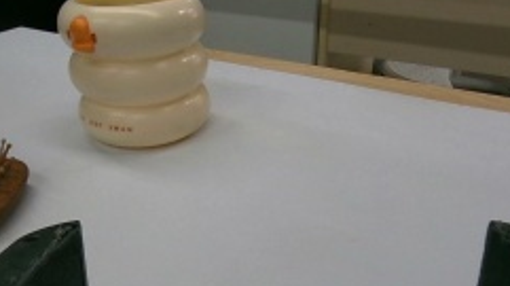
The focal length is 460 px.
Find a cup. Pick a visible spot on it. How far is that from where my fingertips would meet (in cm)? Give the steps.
Where the fingertips would meet: pixel (276, 240), depth: about 11.2 cm
Cup: pixel (130, 28), depth: about 29.0 cm
Ahead = object depth - fingertip depth = 29.0 - 11.2 = 17.8 cm
Right of the fingertips: about -7.8 cm
Down from the fingertips: about -12.3 cm
Total distance = sqrt(ahead^2 + right^2 + down^2) = sqrt(17.8^2 + (-7.8)^2 + (-12.3)^2) = 23.0 cm
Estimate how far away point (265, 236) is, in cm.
25.4
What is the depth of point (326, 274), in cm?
22.8
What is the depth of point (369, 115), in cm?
38.0
